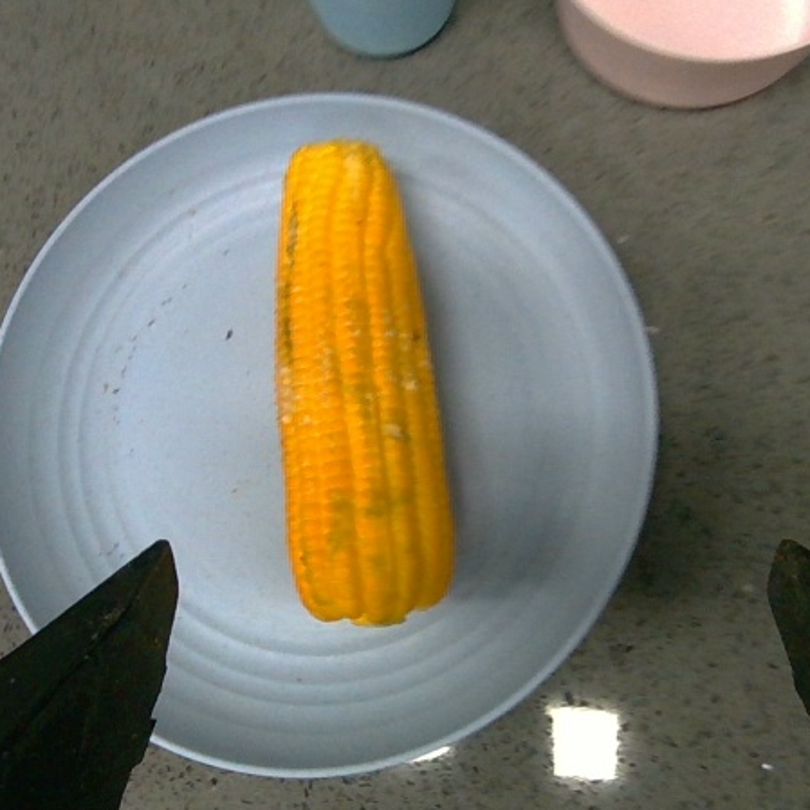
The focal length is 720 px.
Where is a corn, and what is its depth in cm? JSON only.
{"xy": [367, 484], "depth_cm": 19.9}
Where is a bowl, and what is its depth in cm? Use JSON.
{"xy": [671, 29], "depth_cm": 27.3}
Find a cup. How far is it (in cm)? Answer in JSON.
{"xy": [383, 6], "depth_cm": 25.5}
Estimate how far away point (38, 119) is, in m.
0.302
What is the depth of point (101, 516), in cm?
25.3
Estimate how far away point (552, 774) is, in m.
0.226
